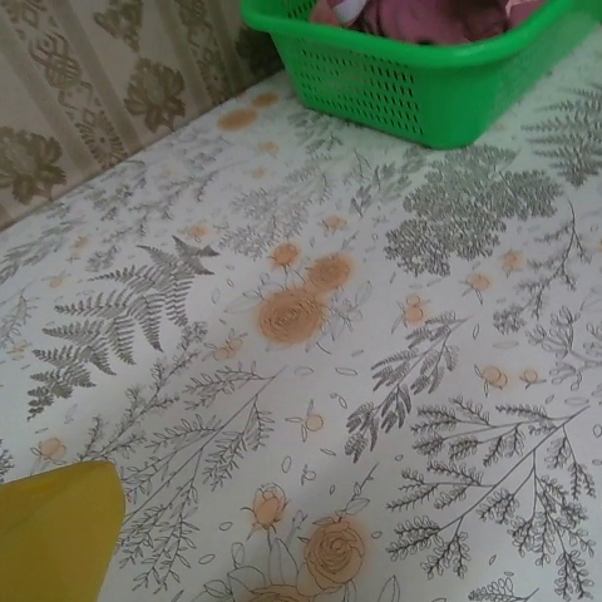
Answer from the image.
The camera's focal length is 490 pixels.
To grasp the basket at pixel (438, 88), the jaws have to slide right.
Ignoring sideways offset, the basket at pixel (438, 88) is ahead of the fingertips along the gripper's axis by 30.6 cm.
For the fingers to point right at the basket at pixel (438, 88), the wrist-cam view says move up.
